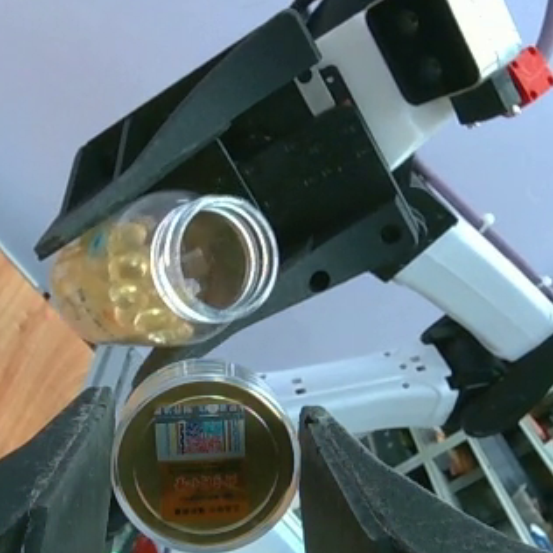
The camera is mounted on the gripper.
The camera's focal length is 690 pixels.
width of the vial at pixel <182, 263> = 0.047 m
